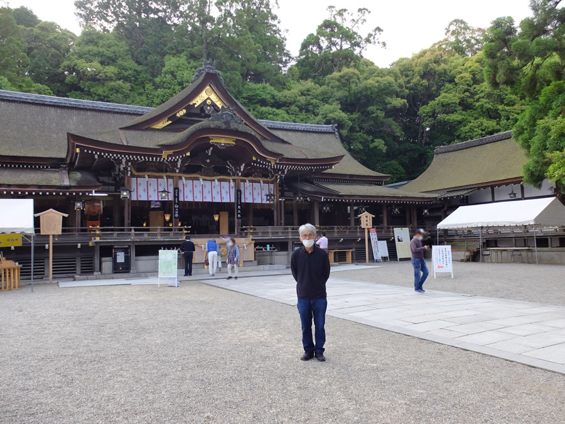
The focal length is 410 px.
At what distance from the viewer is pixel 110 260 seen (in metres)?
16.9

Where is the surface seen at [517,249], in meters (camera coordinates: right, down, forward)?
(11.08, 1.78, 19.17)

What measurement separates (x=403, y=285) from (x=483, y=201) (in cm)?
1824

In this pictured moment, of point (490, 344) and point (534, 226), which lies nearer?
point (490, 344)

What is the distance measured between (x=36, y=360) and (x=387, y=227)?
2227 cm

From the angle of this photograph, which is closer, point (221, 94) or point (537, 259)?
point (537, 259)

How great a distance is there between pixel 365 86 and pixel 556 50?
24.2m

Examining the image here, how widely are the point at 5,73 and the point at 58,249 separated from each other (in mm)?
24146

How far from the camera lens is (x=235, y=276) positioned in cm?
1498

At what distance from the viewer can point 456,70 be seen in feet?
132

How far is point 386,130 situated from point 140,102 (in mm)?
23734

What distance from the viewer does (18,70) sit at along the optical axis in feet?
117

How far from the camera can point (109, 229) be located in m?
22.0

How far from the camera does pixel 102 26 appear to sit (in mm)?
49812

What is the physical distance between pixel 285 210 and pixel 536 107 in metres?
14.1

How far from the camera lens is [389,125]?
1593 inches

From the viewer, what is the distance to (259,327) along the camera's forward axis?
645 centimetres

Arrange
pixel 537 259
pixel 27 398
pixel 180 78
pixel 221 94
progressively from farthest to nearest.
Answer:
pixel 180 78 > pixel 221 94 > pixel 537 259 > pixel 27 398

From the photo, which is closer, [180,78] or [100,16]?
[180,78]

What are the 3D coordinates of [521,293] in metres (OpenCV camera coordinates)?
(5.63, 1.92, 9.55)

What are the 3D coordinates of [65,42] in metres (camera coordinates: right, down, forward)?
(-21.30, -16.64, 39.94)

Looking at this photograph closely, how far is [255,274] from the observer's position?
16.3 metres

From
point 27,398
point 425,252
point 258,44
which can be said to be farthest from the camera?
point 258,44
